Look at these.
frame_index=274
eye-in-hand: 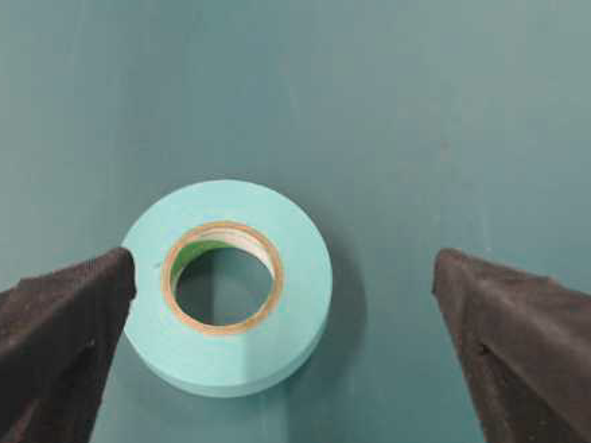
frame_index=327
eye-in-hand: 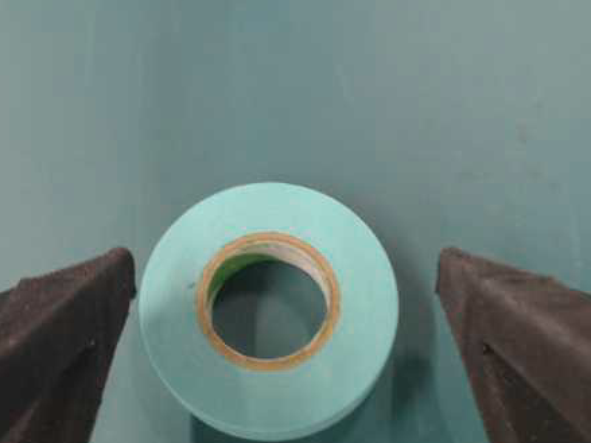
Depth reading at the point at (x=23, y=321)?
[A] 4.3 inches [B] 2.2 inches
[A] 4.3 inches
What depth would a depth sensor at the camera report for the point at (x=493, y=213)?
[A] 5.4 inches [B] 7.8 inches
[B] 7.8 inches
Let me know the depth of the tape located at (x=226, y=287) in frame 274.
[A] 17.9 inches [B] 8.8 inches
[B] 8.8 inches
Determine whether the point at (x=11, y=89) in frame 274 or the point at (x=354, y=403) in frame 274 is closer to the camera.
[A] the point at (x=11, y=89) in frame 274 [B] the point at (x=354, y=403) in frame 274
[B] the point at (x=354, y=403) in frame 274
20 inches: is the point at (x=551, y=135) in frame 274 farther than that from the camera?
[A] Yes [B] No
[B] No
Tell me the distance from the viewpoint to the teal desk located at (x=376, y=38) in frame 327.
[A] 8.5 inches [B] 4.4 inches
[A] 8.5 inches
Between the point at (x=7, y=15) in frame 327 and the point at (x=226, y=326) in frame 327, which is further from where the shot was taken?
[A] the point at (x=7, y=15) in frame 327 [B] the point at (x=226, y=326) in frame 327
[A] the point at (x=7, y=15) in frame 327
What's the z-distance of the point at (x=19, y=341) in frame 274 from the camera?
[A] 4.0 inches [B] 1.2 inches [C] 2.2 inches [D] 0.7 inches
[A] 4.0 inches
